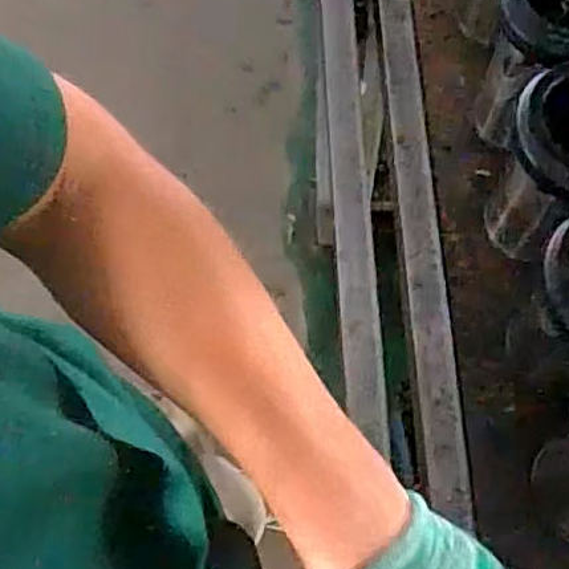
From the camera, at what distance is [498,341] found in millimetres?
665

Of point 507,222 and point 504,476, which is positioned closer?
point 504,476

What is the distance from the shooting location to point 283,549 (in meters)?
1.279

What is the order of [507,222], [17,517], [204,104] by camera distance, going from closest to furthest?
1. [17,517]
2. [507,222]
3. [204,104]

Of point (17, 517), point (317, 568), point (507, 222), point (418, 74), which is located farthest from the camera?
point (418, 74)

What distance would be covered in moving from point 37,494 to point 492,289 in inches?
18.83

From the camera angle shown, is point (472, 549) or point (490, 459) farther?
point (490, 459)

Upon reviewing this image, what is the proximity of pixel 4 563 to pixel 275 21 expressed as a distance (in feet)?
5.500

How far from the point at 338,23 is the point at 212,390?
653 millimetres

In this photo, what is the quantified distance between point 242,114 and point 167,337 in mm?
1510

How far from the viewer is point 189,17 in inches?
73.74

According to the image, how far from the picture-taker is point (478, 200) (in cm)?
73.7

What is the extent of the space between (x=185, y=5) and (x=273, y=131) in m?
0.424

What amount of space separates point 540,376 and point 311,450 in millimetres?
364

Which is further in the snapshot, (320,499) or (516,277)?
(516,277)

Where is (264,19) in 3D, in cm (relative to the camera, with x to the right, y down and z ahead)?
(-4.4, -65.0, 179.5)

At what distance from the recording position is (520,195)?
0.705 meters

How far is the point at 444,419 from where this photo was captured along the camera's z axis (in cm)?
65.7

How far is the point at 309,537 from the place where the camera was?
0.352m

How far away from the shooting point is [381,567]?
34.3 centimetres

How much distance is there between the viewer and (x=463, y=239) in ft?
2.328

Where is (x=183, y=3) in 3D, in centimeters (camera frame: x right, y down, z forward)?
(-25.1, -71.9, 188.4)

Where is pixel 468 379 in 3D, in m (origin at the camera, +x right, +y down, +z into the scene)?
(0.169, 0.086, 0.666)
